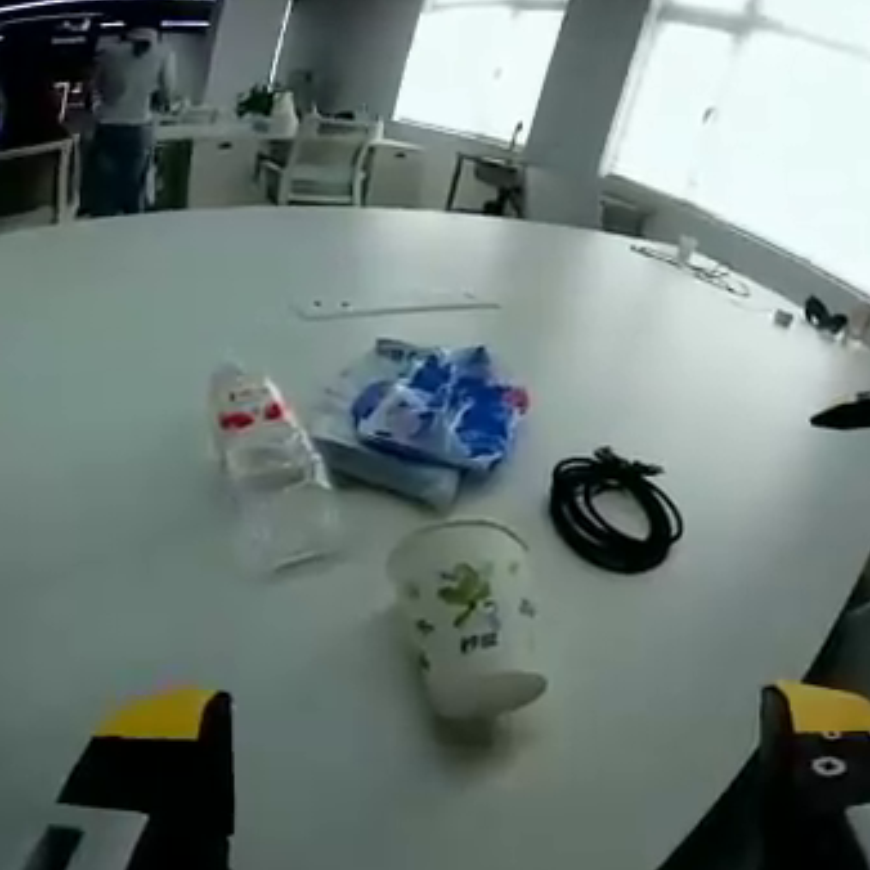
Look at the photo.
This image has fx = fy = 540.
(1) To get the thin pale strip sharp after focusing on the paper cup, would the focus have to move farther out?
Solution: yes
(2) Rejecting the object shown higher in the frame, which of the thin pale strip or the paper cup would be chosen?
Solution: the paper cup
